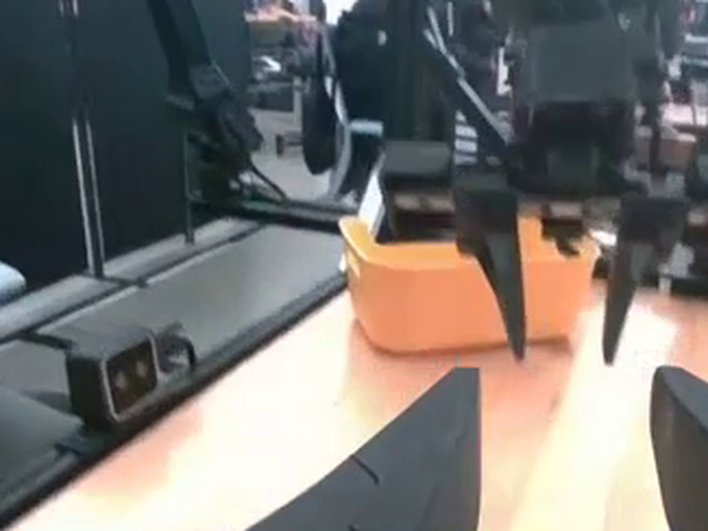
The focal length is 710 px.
Camera distance of point (x=528, y=436)? I need it in cm. A rough figure will do.
44 cm.
Estimate depth: point (x=138, y=179). I need it in cm. A rough figure will do.
323 cm.
how far is point (x=138, y=179) from point (x=558, y=412) in real life
I need it in cm. A rough figure will do.
298 cm.
